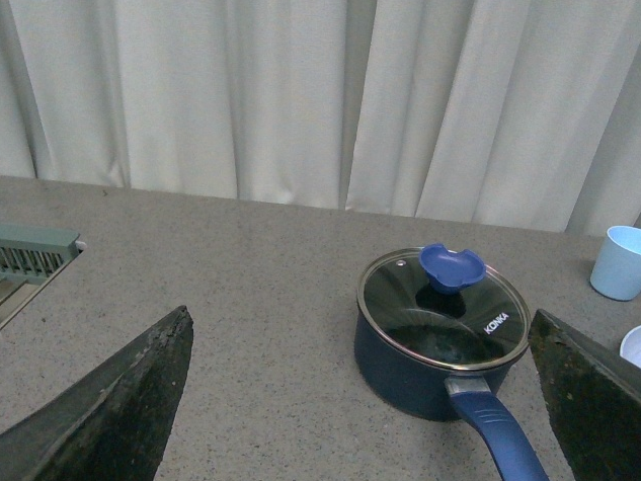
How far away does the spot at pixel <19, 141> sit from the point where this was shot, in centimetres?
72.4 centimetres
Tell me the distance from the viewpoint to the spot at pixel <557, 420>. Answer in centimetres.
8.9 centimetres
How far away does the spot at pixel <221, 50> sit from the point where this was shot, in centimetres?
60.6 centimetres
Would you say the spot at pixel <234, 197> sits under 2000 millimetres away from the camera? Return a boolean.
True
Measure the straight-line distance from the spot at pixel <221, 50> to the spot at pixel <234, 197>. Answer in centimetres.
24.6 centimetres
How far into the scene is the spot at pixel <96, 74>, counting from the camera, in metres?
0.651 metres
